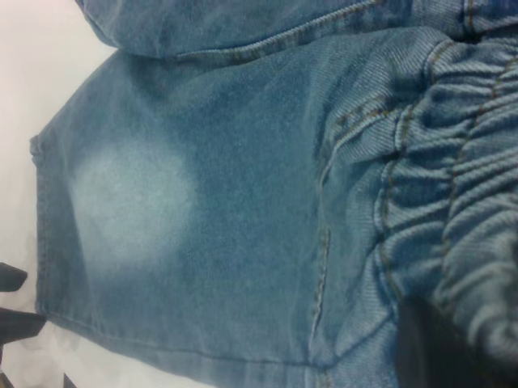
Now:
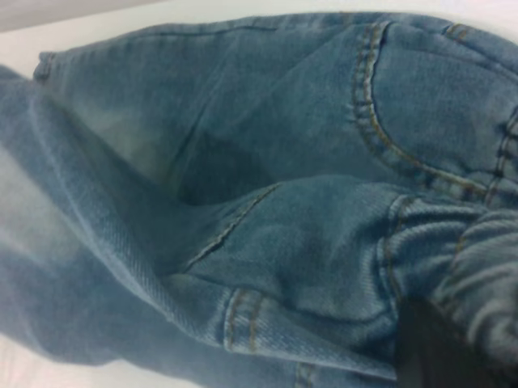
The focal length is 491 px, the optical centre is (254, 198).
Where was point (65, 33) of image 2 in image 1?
out of view
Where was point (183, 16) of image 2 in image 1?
out of view
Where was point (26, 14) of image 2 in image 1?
out of view
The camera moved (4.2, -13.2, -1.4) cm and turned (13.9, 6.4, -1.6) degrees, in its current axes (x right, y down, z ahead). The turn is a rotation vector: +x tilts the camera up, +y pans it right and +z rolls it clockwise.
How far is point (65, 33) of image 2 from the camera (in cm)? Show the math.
Same point in image 1: out of view, so can't triangulate
Depth by eye ≈ 55.2 cm
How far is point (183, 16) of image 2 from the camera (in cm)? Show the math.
Same point in image 1: out of view, so can't triangulate
Depth by eye ≈ 43.0 cm
